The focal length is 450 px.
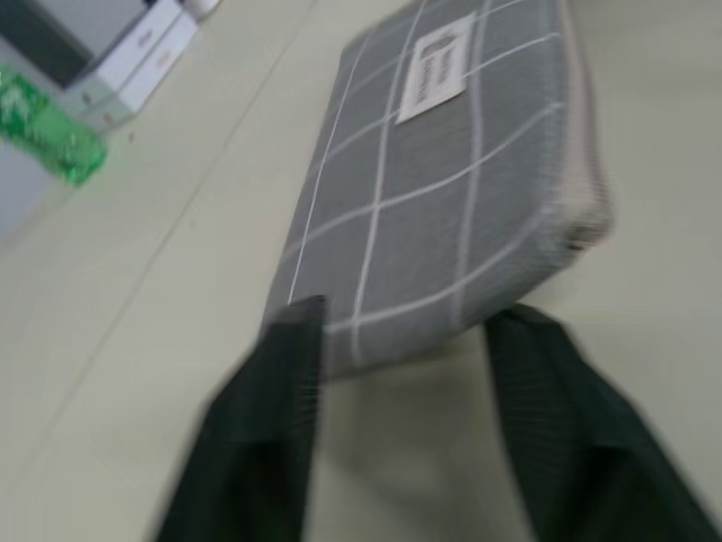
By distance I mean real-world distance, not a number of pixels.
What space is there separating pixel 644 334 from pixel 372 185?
8.7cm

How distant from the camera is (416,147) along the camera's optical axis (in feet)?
0.454

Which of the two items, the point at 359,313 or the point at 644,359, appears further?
the point at 359,313

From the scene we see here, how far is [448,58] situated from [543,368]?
0.122 metres

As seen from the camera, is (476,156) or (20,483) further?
(20,483)

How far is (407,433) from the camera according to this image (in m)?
0.107

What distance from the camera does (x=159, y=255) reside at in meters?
0.260

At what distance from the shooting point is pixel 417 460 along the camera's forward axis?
0.103 metres

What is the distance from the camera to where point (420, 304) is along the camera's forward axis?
0.096 m

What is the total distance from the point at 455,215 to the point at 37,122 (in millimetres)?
449

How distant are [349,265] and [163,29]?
52.8 cm

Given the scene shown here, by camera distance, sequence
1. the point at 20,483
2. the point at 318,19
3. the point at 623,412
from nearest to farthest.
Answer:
the point at 623,412
the point at 20,483
the point at 318,19

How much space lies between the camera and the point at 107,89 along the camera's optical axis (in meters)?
0.464

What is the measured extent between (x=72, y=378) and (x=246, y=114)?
198 millimetres

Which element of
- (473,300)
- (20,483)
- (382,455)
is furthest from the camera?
(20,483)

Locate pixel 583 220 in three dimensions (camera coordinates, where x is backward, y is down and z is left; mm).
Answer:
(-79, -9, -40)

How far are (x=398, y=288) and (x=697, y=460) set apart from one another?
0.210ft

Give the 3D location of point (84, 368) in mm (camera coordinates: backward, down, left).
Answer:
(-234, 51, 146)

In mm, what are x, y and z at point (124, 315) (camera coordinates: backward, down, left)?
(-242, 24, 128)

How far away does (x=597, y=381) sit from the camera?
0.234ft

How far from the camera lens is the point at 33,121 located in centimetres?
39.8

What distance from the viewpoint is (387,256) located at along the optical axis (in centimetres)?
11.7

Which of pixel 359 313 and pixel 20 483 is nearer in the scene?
pixel 359 313
